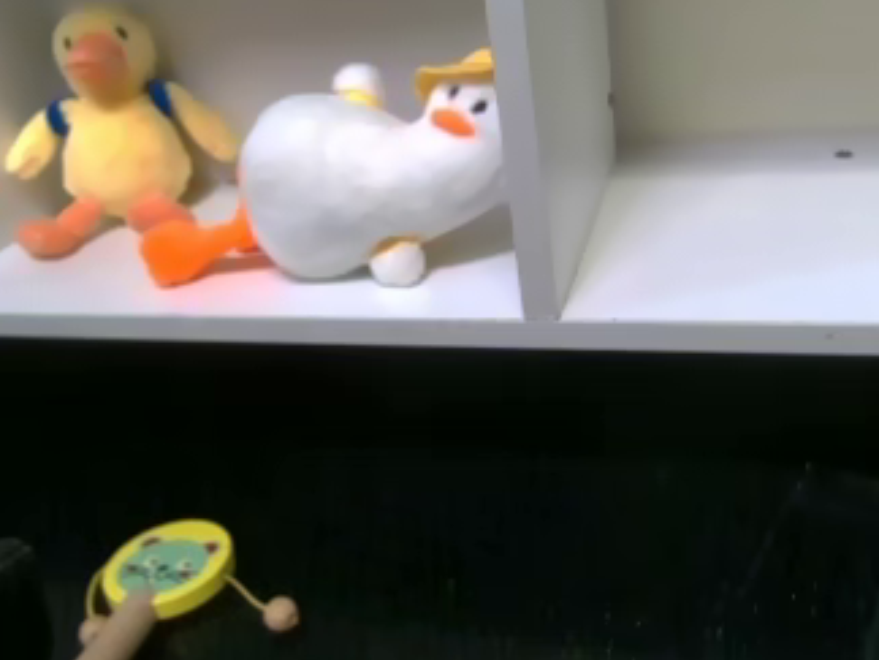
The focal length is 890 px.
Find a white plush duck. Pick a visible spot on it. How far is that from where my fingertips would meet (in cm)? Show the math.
Where the fingertips would meet: pixel (472, 567), depth: about 9.9 cm
White plush duck: pixel (362, 183), depth: about 34.8 cm
Ahead = object depth - fingertip depth = 34.8 - 9.9 = 24.9 cm
Right of the fingertips: about -4.2 cm
Down from the fingertips: about -7.4 cm
Straight-line distance = sqrt(ahead^2 + right^2 + down^2) = sqrt(24.9^2 + (-4.2)^2 + (-7.4)^2) = 26.3 cm
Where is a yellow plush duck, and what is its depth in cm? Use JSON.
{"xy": [104, 129], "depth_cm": 45.6}
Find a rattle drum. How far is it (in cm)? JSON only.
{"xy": [158, 585], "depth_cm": 33.8}
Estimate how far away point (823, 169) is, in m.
0.418
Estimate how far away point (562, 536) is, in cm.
35.2
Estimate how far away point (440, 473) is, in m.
0.398
